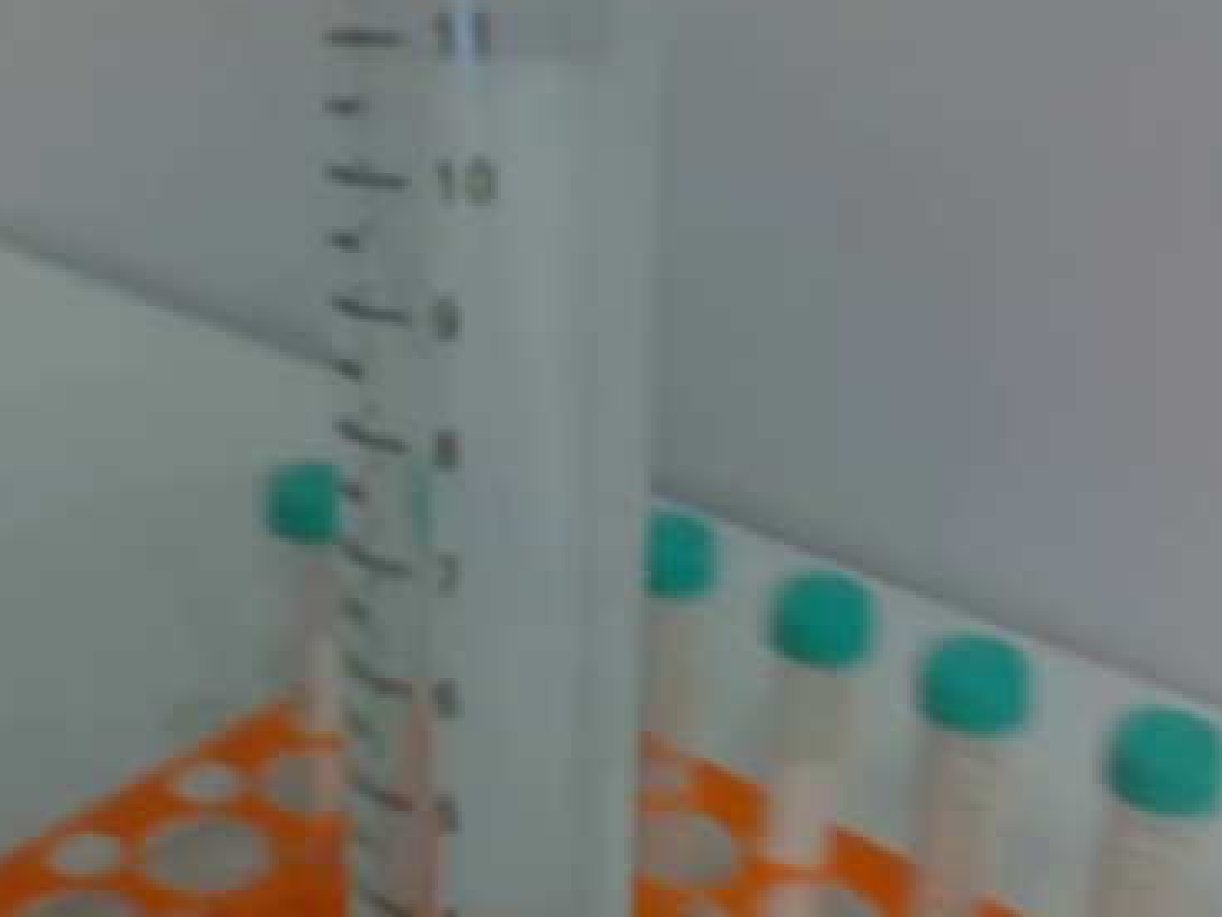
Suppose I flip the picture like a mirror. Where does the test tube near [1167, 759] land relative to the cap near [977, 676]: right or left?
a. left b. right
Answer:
a. left
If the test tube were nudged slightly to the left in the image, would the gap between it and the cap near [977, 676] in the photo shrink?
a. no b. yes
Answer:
b. yes
